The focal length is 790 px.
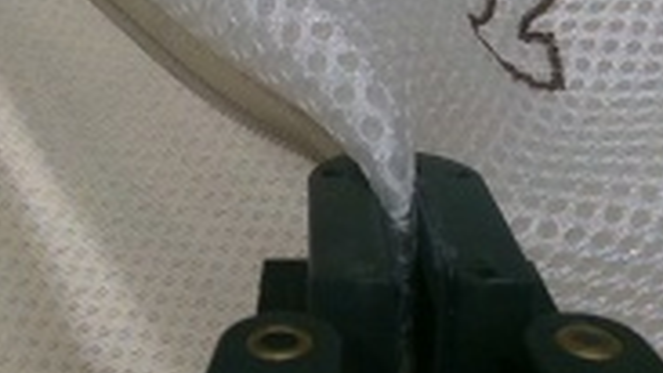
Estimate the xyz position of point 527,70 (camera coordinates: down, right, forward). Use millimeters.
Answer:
(-27, 46, 184)

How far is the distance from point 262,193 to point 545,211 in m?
0.06

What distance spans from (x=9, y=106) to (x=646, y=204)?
140 mm

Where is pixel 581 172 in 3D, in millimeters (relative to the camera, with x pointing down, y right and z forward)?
(-3, 54, 171)

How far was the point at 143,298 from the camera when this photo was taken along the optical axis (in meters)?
0.15

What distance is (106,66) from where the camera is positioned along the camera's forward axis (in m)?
0.17

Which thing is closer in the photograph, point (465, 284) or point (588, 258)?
point (465, 284)

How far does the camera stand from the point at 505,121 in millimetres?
176

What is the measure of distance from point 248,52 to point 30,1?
0.276 ft

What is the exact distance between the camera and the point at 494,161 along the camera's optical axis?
17.1 centimetres

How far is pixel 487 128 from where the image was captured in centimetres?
17.4

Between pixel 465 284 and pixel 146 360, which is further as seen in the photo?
pixel 146 360

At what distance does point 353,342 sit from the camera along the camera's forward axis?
0.268ft

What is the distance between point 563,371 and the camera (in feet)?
0.23

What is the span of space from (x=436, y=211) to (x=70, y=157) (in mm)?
101

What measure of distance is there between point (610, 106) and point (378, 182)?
0.10 meters

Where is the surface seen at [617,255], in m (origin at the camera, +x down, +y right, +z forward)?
(0.014, 0.059, 0.164)

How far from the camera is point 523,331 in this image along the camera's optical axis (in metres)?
0.08

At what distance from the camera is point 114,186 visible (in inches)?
6.45

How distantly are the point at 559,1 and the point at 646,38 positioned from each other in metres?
0.02
